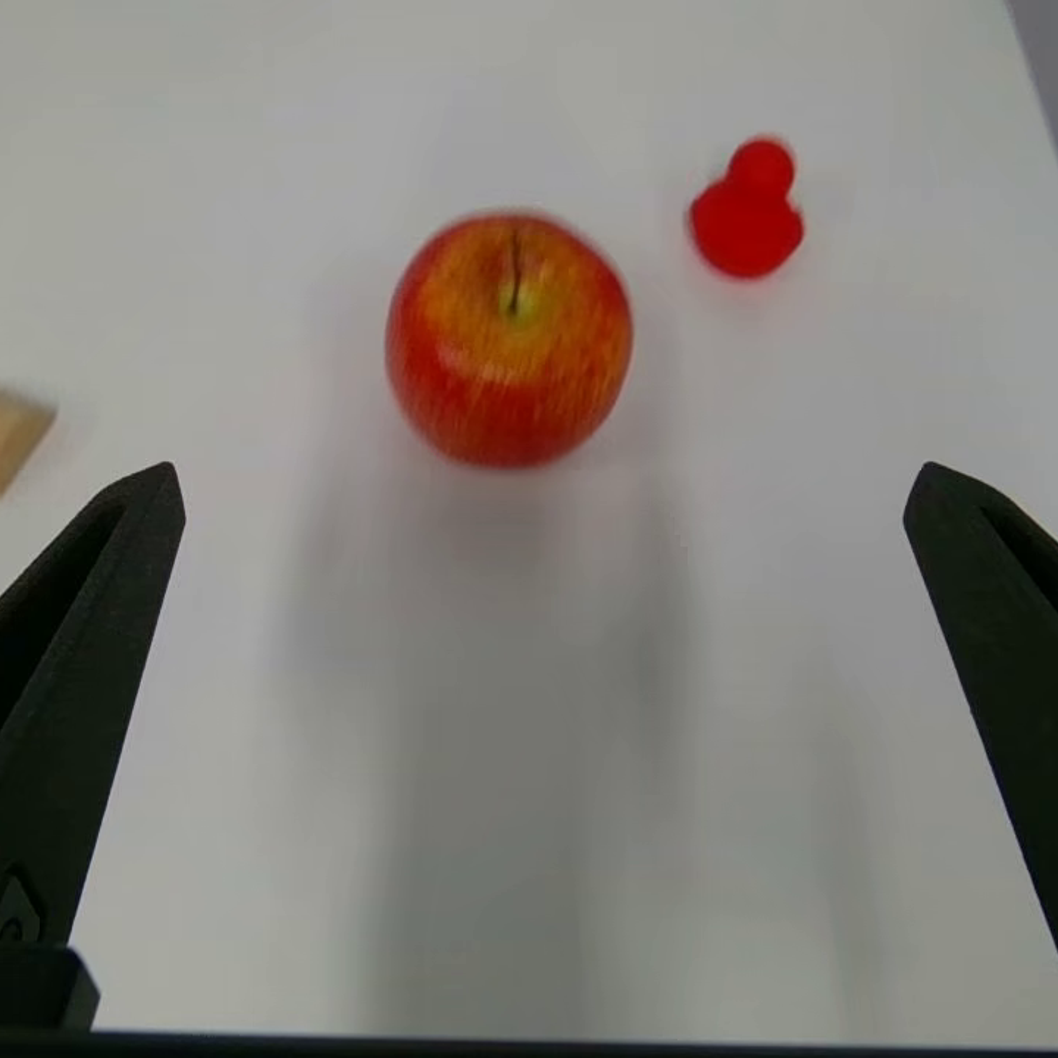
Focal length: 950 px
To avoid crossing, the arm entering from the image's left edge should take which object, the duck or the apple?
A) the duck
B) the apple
B) the apple
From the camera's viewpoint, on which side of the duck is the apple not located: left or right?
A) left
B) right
B) right
